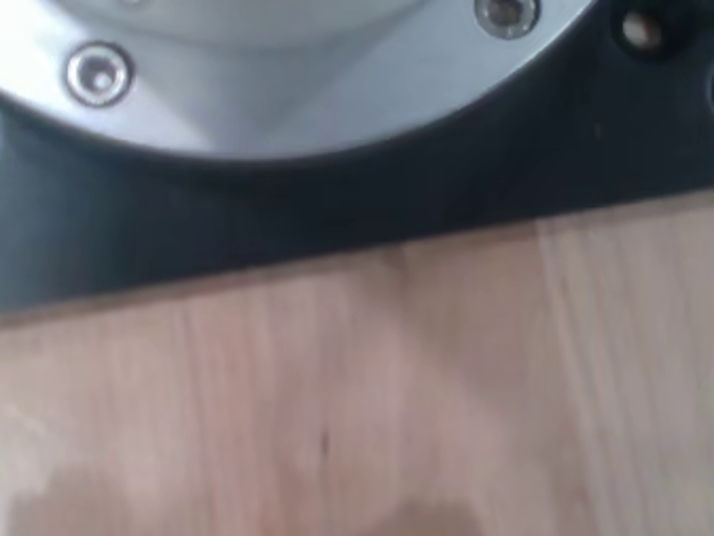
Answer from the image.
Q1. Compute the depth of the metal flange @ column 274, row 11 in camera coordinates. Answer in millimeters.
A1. 122 millimeters.

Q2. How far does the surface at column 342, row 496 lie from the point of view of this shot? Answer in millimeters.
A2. 181 millimeters.

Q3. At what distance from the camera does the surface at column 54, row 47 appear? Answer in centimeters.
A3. 16.1 centimeters.

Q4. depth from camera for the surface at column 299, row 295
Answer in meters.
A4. 0.184 meters.

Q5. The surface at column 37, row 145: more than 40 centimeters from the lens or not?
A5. No.

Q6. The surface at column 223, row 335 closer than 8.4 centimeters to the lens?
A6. No.

